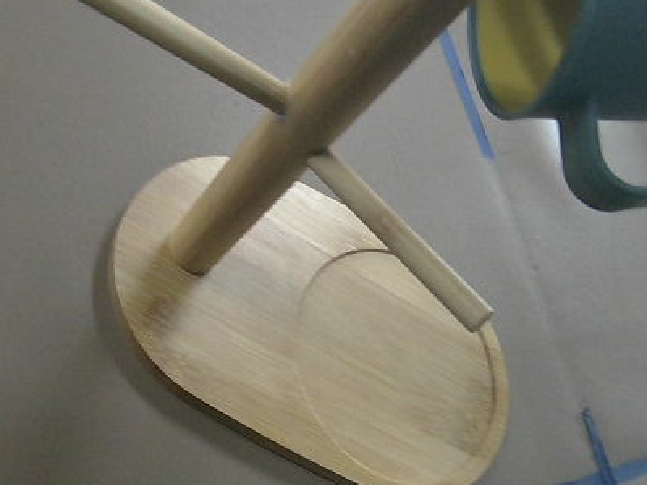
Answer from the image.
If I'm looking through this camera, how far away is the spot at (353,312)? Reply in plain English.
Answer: In camera coordinates, the spot at (353,312) has a depth of 37.7 centimeters.
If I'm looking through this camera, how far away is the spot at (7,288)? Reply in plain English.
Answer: In camera coordinates, the spot at (7,288) has a depth of 30.1 centimeters.
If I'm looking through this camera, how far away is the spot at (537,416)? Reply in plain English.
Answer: In camera coordinates, the spot at (537,416) has a depth of 41.7 centimeters.
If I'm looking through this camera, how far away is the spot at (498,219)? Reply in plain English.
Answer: In camera coordinates, the spot at (498,219) has a depth of 47.0 centimeters.
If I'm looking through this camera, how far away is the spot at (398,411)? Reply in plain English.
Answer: In camera coordinates, the spot at (398,411) has a depth of 36.5 centimeters.
